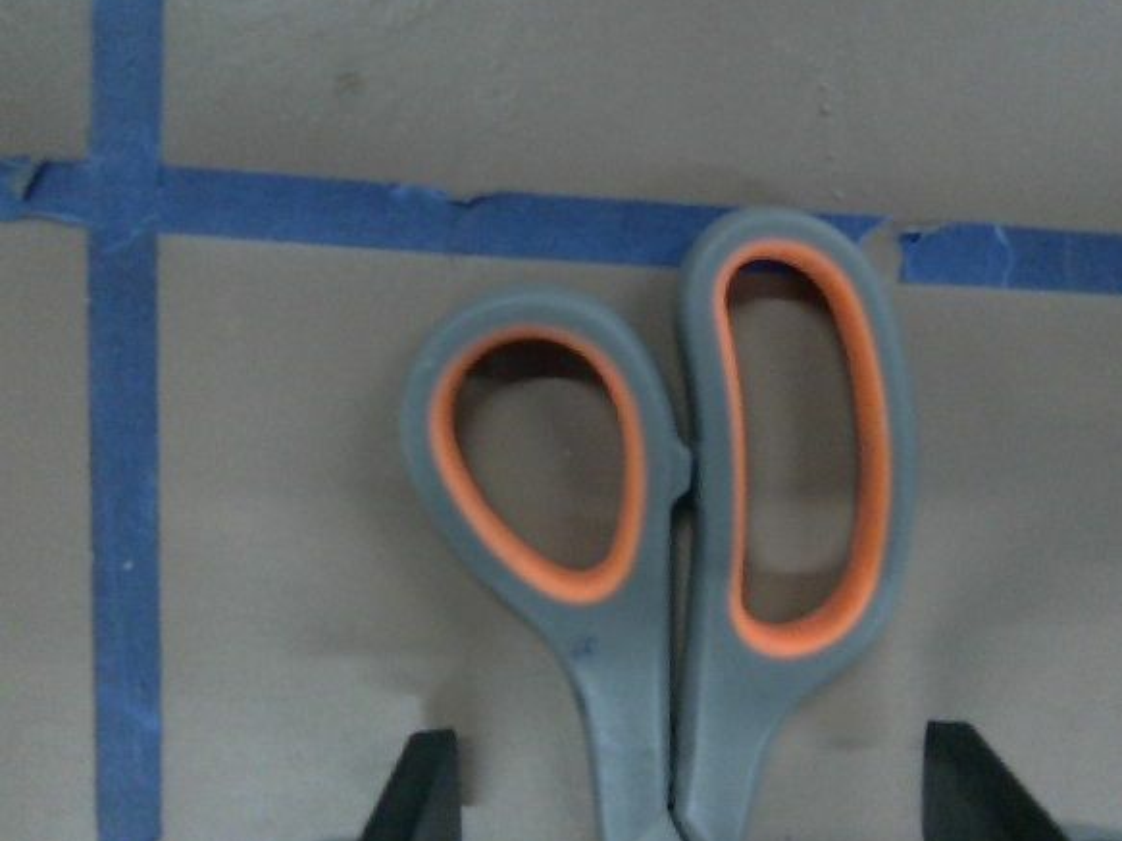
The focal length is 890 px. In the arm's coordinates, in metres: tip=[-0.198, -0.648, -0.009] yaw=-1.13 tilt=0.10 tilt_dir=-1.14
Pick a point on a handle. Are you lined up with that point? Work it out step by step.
Handle: pixel (751, 668)
Going straight down, the gripper lands at: (687, 765)
Gap right in the picture ~ 0.008 m
Gap up in the picture ~ 0.023 m
Picture right, in the arm's axes = (cos(yaw), sin(yaw)) = (cos(-1.13), sin(-1.13)) = (0.427, -0.904)
Picture up, in the arm's axes = (-sin(yaw), cos(yaw)) = (0.904, 0.427)
Move = gap right * picture right + gap up * picture up = 0.008 * (0.427, -0.904) + 0.023 * (0.904, 0.427) = (0.024, 0.003) m
Target = tip + move = (-0.198, -0.648) + (0.024, 0.003) = (-0.174, -0.645) m
Length of the move = sqrt(0.024**2 + 0.003**2) = 0.024 m
Lined up (within 0.02 m)? 0.024 >= 0.02, so no
